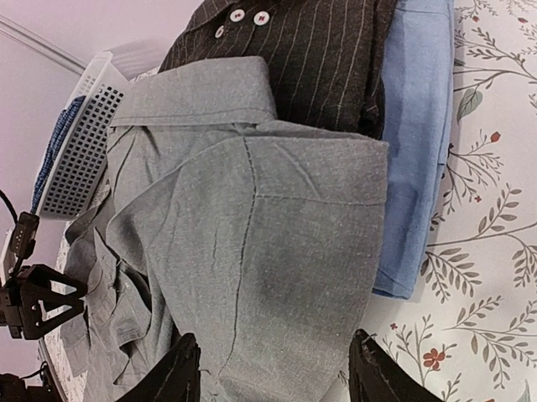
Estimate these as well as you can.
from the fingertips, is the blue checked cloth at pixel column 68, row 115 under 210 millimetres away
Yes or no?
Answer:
no
